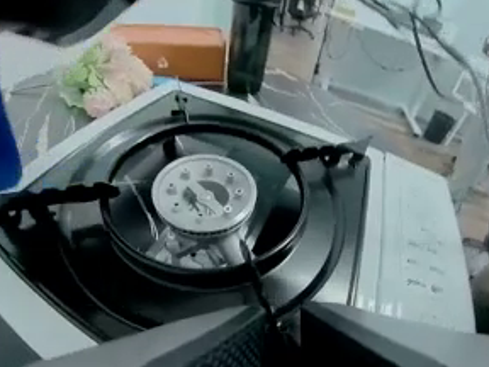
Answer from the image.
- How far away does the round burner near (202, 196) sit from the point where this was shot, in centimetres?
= 16.7
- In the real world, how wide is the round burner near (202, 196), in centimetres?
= 6.7
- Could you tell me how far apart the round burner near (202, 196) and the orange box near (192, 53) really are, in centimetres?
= 39.5
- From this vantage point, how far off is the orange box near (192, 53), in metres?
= 0.454
